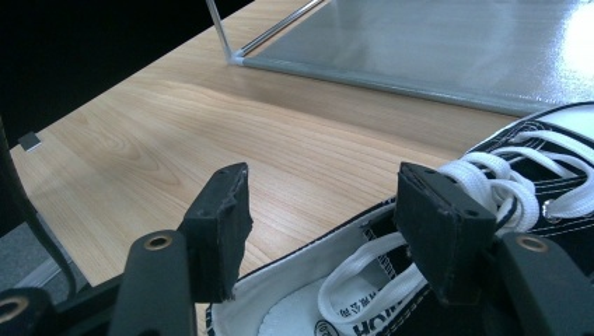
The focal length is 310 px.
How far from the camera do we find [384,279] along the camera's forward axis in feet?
0.480

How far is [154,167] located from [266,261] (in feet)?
0.564

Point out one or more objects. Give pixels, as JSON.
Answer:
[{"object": "collar", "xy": [279, 270]}]

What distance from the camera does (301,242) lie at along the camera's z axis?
0.682ft

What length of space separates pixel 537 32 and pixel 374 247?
324 millimetres

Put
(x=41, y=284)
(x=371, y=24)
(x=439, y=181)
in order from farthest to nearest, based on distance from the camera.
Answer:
(x=41, y=284) > (x=371, y=24) > (x=439, y=181)

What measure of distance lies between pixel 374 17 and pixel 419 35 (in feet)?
0.296

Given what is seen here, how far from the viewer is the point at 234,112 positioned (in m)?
0.342

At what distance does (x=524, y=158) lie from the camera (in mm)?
148

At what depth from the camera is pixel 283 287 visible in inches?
5.94

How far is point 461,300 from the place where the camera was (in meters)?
0.072

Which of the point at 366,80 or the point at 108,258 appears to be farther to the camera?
the point at 366,80

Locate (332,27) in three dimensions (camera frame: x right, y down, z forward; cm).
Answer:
(5.2, -20.1, 43.5)

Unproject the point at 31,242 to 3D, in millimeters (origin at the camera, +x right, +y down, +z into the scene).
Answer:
(-999, 284, 1139)

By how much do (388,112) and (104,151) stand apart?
0.316 metres

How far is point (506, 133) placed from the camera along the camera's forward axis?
0.185 metres

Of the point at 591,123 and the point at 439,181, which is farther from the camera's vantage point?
the point at 591,123

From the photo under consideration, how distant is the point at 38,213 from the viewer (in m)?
0.305
